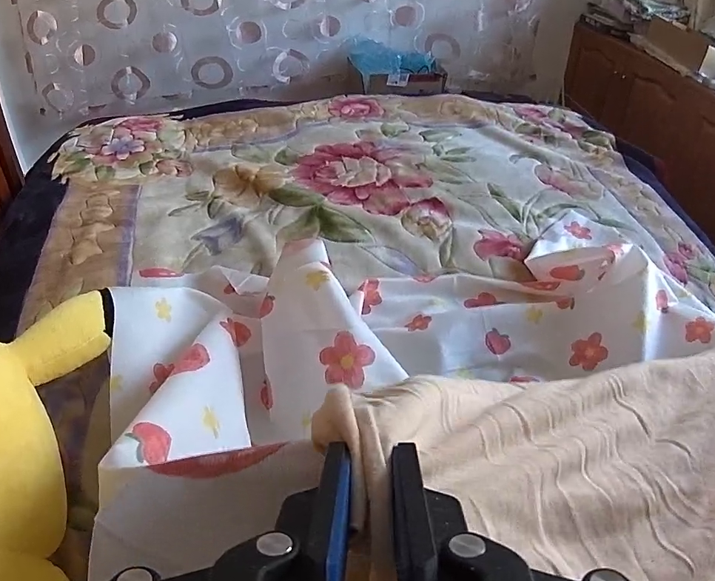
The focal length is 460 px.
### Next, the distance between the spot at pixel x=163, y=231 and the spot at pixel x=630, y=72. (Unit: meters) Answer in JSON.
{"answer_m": 1.755}

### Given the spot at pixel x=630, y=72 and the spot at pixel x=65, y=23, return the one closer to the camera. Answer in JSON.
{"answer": "spot at pixel x=65, y=23"}

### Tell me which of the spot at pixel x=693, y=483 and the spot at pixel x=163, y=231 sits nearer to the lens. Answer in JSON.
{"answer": "spot at pixel x=693, y=483"}

